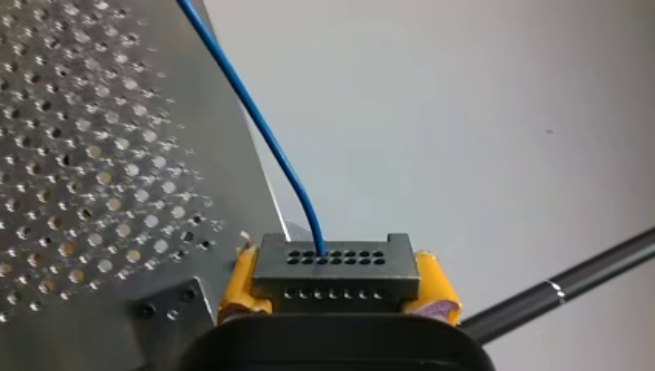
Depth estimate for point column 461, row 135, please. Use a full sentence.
The z-distance from the camera to point column 461, row 135 is 45.3 centimetres.
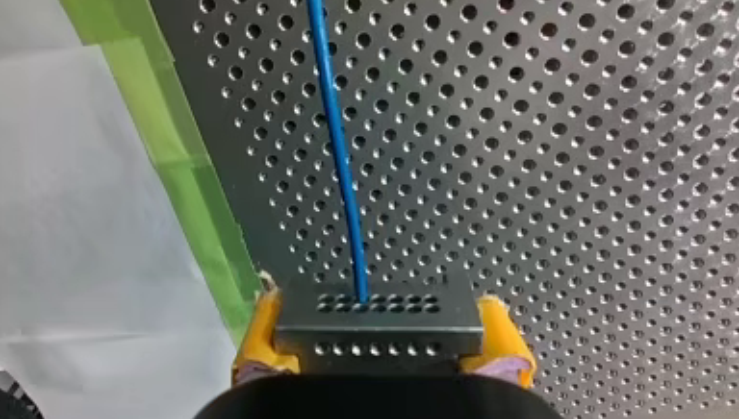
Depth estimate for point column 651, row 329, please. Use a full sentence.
The z-distance from the camera to point column 651, row 329 is 43.4 centimetres.
